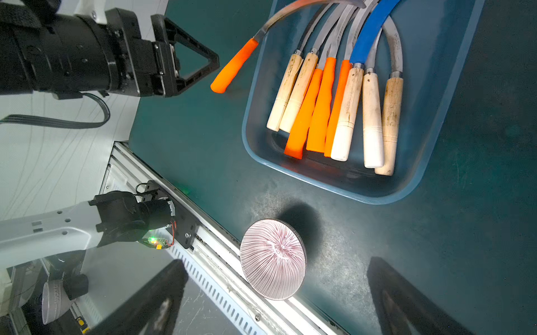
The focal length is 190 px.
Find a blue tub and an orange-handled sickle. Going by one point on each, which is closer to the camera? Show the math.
Blue tub: pixel (437, 24), depth ≈ 26.0 cm
Orange-handled sickle: pixel (301, 126), depth ≈ 31.3 cm
Depths: 26.0 < 31.3
Answer: blue tub
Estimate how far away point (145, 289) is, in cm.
7.5
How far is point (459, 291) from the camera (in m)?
0.240
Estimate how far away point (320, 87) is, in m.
0.315
